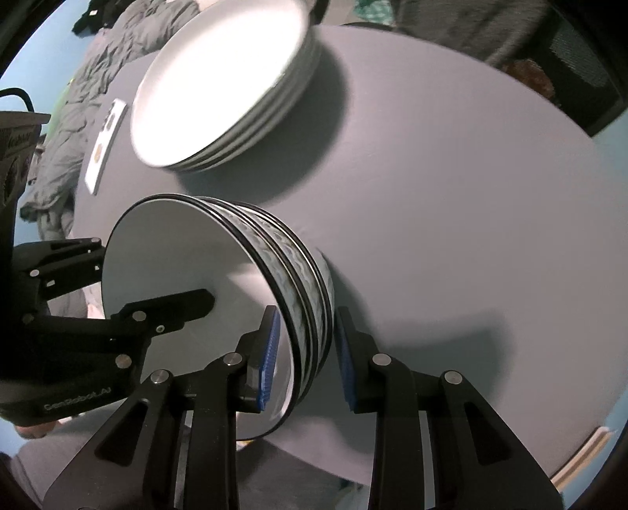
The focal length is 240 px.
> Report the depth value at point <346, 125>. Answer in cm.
About 14.4 cm.
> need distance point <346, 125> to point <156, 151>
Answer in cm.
About 14.4 cm.
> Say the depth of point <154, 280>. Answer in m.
About 0.125 m.
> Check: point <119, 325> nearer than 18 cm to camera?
Yes.
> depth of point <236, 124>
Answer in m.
About 0.113 m.
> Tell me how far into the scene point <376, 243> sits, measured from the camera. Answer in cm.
About 14.6 cm.
